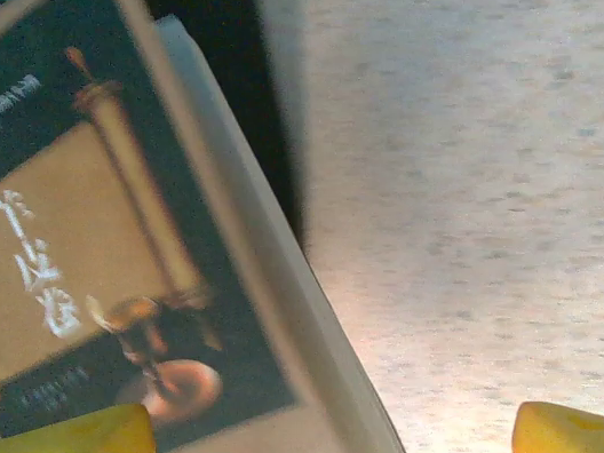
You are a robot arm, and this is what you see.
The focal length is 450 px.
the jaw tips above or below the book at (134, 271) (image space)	below
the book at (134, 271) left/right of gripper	left
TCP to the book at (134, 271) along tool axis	47 millimetres
